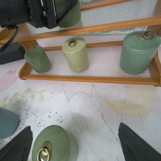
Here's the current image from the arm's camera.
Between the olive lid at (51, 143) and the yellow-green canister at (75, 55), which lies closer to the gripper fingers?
The olive lid
